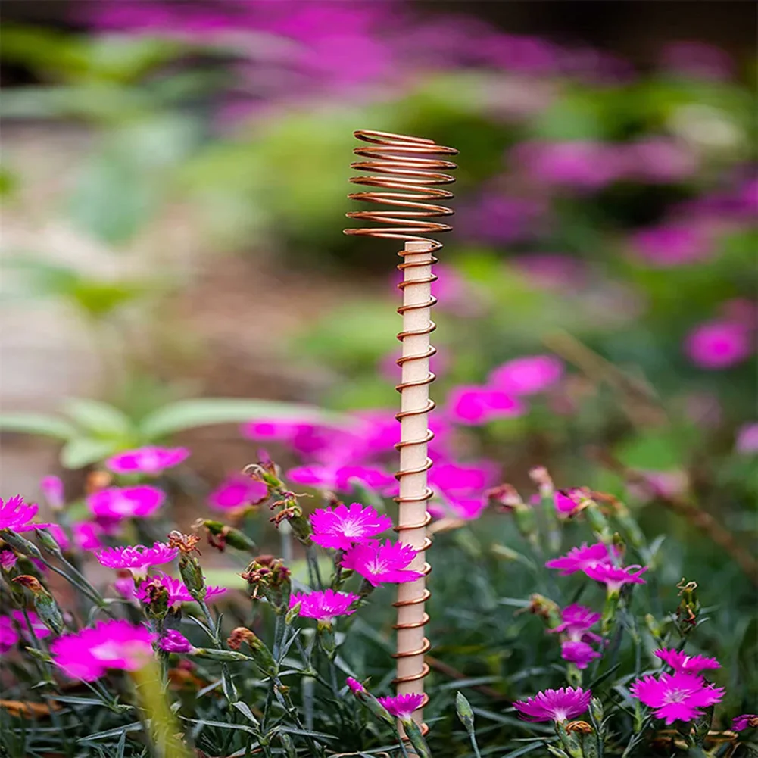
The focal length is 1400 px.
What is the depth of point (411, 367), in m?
0.44
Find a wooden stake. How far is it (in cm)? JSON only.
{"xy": [413, 465], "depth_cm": 44.0}
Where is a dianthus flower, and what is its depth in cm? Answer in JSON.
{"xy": [102, 650], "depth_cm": 38.8}
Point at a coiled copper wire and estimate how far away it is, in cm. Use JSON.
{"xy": [408, 220], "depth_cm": 42.4}
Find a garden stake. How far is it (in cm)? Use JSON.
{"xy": [413, 362], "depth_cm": 43.7}
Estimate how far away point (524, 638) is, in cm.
53.5
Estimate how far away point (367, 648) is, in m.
0.54
